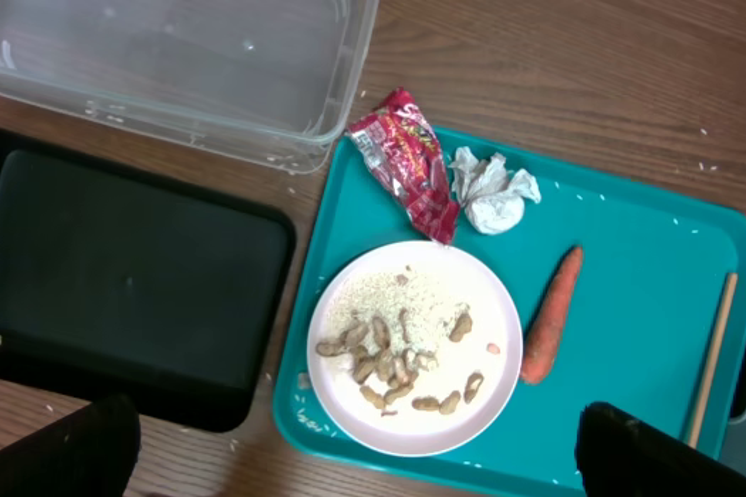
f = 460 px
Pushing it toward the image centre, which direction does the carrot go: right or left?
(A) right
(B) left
B

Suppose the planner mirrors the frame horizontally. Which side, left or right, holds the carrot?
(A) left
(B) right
A

